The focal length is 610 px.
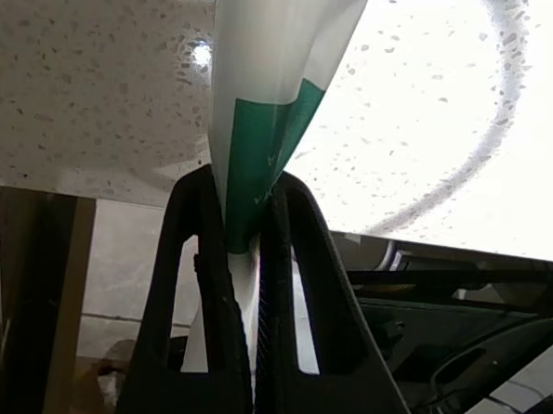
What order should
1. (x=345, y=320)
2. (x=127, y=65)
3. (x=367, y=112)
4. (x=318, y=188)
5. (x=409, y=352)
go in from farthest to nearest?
(x=409, y=352)
(x=318, y=188)
(x=367, y=112)
(x=127, y=65)
(x=345, y=320)

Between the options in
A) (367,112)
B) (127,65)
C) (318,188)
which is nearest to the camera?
(127,65)

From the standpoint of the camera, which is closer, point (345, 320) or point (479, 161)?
point (345, 320)

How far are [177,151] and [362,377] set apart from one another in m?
0.18

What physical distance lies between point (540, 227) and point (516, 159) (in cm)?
5.5

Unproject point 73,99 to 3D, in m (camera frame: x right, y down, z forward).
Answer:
(-0.079, -0.042, 0.227)

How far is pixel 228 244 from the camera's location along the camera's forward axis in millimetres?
114

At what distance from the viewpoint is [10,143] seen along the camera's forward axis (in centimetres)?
24.0

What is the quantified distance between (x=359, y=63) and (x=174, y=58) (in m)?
0.07

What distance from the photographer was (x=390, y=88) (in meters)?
0.24

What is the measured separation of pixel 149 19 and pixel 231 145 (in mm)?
119

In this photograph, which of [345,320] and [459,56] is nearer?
[345,320]

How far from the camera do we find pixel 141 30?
0.684ft

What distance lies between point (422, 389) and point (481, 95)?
28.2 centimetres

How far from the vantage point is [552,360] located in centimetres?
45.2

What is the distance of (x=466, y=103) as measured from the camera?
251 millimetres

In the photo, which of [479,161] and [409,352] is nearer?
[479,161]

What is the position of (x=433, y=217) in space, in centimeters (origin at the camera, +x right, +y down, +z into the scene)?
(7.3, 0.5, 30.2)

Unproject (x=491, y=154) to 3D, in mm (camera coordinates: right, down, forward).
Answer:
(90, -22, 274)

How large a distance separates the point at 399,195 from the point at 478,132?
0.04 metres

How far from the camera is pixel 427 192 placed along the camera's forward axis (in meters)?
0.29

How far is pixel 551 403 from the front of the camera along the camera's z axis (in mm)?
503

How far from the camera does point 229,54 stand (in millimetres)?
98
